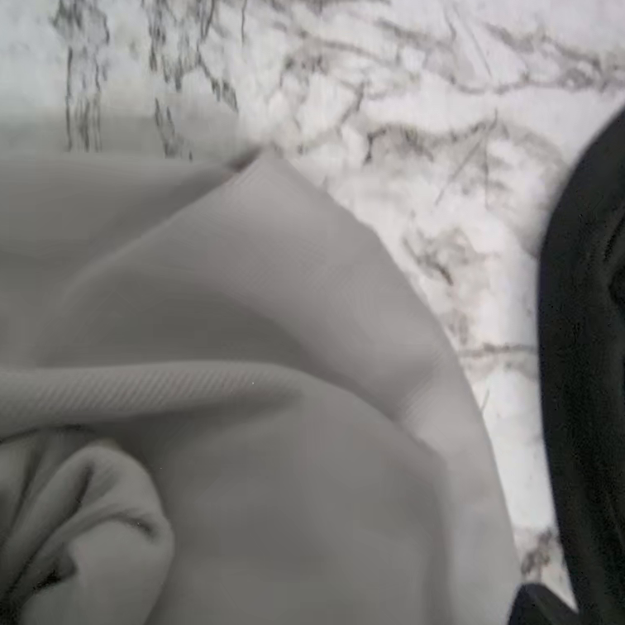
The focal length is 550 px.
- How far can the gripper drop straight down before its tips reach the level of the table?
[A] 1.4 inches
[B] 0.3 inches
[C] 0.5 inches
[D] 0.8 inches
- A
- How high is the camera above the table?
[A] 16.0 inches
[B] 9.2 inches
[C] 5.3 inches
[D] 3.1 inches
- C
